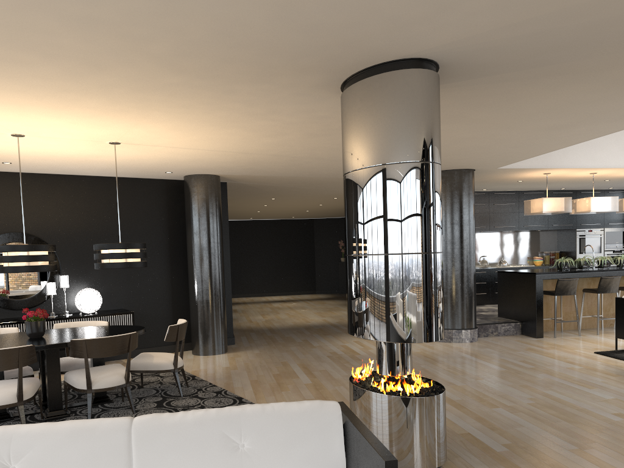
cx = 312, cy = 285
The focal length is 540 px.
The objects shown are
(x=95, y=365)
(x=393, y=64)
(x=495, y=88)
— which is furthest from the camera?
(x=95, y=365)

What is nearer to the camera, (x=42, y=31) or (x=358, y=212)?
(x=42, y=31)

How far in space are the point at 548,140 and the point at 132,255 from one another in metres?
4.89

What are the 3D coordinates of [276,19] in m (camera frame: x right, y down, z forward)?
(-0.19, -1.39, 2.81)

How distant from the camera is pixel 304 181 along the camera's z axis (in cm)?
929

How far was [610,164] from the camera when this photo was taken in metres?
8.83

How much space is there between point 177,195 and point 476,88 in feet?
18.2

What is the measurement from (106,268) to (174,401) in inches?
60.4

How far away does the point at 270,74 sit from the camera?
3673 millimetres

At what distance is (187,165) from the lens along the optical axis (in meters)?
7.22

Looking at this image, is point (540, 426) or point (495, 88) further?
point (540, 426)

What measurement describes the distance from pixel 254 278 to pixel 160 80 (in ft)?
50.8

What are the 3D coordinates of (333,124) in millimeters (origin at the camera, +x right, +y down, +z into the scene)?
(201, -1547, 5152)

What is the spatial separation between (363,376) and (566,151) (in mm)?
6481

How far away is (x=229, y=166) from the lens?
738cm

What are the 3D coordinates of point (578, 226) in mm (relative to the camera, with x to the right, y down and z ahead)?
(6073, -1348, 12253)

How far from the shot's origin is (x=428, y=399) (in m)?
3.58

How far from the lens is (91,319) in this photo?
7304mm

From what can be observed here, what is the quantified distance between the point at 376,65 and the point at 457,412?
10.2ft

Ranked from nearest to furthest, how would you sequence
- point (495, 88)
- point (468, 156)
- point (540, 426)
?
point (495, 88) → point (540, 426) → point (468, 156)

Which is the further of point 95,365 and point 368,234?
point 95,365

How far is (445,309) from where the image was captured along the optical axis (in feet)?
28.2

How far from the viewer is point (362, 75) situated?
367cm
